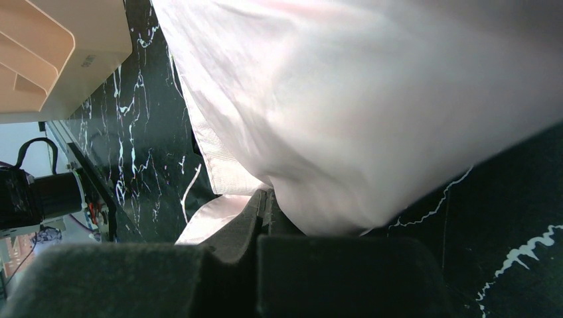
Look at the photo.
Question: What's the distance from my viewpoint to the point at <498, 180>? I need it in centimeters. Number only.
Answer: 8.6

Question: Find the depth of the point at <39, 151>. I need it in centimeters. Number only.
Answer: 63.6

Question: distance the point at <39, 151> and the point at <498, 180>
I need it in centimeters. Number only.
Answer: 82.0

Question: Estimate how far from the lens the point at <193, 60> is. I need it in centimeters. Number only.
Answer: 16.1

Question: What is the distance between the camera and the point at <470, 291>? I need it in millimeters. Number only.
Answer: 97

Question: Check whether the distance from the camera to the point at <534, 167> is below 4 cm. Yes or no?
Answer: No

